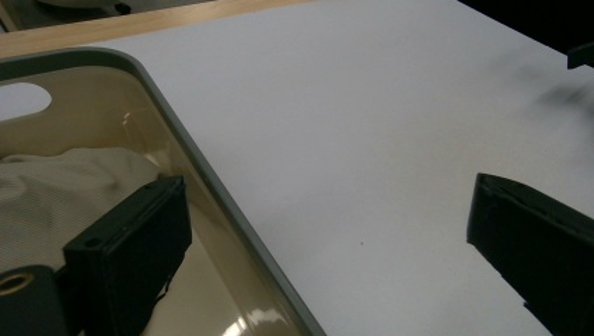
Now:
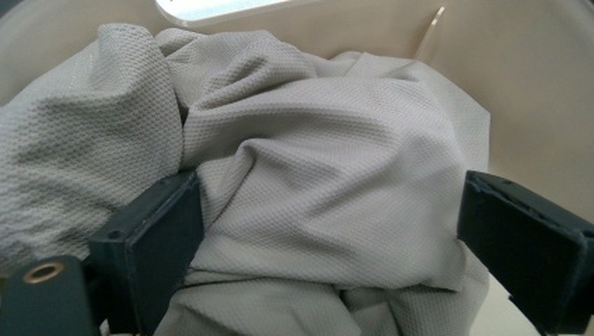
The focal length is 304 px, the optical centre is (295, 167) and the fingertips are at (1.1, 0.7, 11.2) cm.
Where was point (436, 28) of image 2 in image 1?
[130, 126]
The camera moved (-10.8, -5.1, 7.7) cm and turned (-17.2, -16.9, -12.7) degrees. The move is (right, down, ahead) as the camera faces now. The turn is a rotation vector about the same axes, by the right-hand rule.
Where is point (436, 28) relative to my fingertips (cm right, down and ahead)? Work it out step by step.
Match in image 1: (130, 126)
Lens distortion: small
Corrected for the turn = (130, 126) rotated by (17.2, 16.9, 12.7) degrees = (245, 9)
Parallax in x = 245 - 436 = -191 px
Pixels from centre = 245 - 295 = -50 px
Depth = (focal length × move right - pixels from centre × move ahead) / parallax = (304 × (-10.8) - (-50) × 7.7) / (-191) = (-3283.2 - (-385)) / (-191) = -2898.2 / (-191) = 15.2 cm
Right of the camera = (x - centre x) × depth / focal length = (436 - 295) × 15.2 / 304 = 7.0 cm
Down from the camera = (y - centre y) × depth / focal length = (28 - 167) × 15.2 / 304 = -6.9 cm
Offset = (right, down, depth) - fingertips = (7.0, -6.9, 15.2) - (1.1, 0.7, 11.2) = (5.9, -7.6, 4.0) cm
Between the fingers? no
